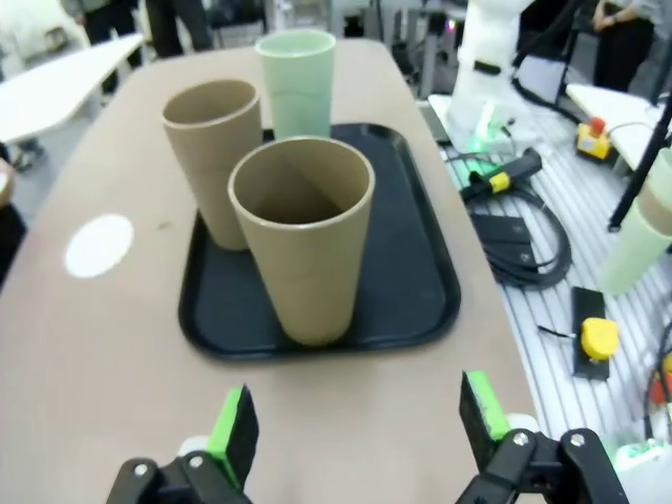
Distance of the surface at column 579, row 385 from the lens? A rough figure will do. approximately 43cm
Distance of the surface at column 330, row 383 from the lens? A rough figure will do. approximately 31cm
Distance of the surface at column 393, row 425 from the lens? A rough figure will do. approximately 28cm
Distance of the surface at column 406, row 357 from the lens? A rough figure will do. approximately 32cm
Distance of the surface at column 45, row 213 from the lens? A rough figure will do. approximately 45cm
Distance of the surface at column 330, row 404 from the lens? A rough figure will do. approximately 29cm
